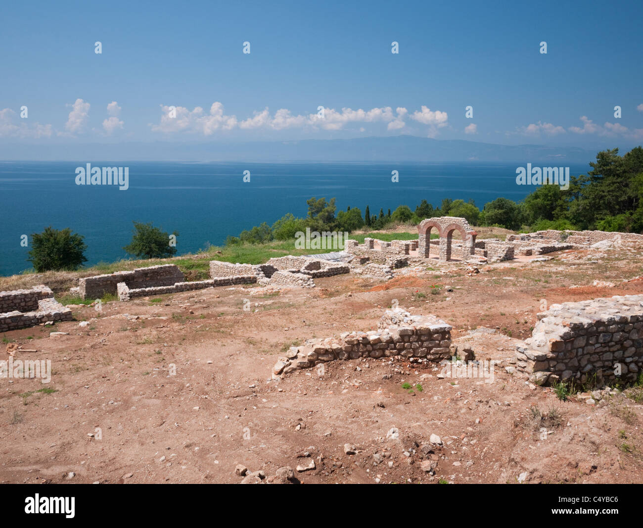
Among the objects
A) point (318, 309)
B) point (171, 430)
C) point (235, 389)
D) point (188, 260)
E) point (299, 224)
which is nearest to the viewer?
point (171, 430)

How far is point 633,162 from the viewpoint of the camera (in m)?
47.8

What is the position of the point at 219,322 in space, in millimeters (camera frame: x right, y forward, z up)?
(-3555, 14266, -2041)

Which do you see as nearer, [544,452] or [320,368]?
[544,452]

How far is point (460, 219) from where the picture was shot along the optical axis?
23859mm

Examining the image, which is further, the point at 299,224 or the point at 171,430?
the point at 299,224

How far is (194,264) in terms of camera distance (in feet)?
87.7

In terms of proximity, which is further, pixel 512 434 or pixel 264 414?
pixel 264 414

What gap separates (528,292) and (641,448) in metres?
10.5

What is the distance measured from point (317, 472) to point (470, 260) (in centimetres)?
2026

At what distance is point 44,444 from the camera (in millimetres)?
6832

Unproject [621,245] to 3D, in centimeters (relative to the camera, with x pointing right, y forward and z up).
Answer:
(1805, 2450, 113)

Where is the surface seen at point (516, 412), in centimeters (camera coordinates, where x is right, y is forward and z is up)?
(310, 650, -237)

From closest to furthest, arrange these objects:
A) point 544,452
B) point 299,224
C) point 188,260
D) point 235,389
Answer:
1. point 544,452
2. point 235,389
3. point 188,260
4. point 299,224

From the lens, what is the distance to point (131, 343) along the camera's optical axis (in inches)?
481

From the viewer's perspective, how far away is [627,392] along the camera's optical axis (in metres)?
7.13

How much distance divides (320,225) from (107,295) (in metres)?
45.2

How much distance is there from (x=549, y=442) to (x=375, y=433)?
2.47m

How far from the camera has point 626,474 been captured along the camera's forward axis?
16.5ft

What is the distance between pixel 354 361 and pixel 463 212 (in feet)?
187

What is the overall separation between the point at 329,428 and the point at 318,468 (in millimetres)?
1009

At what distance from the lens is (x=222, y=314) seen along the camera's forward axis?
15.7m

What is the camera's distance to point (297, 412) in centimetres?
738
